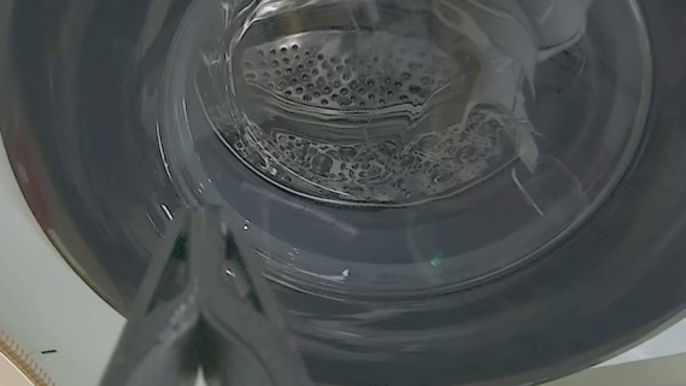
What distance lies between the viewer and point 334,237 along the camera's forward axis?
0.486 m

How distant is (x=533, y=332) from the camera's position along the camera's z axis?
18.42 inches

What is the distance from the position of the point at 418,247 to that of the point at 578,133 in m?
0.141

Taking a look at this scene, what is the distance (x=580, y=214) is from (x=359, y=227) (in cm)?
14.9

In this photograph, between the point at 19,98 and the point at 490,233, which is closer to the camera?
the point at 19,98

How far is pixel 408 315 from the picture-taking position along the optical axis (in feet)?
1.635

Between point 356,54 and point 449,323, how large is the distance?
22.6cm

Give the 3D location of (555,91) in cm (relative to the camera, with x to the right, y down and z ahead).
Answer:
(12.7, -6.2, 40.2)

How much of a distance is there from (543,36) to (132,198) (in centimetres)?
27.7

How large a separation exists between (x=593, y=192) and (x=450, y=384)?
0.606ft

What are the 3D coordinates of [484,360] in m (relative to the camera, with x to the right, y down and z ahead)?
(0.105, 0.129, 0.486)

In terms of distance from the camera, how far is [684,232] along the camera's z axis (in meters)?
0.406

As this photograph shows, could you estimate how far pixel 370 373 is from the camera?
1.634 feet

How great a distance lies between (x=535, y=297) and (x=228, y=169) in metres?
0.240

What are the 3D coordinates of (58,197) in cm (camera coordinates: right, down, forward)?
(-19.3, 0.2, 37.5)

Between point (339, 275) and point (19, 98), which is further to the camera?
point (339, 275)

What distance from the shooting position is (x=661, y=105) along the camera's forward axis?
1.228 feet

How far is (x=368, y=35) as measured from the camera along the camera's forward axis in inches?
15.40

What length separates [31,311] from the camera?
1.562ft

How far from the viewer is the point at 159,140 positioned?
0.391m

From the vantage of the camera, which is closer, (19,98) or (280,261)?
(19,98)
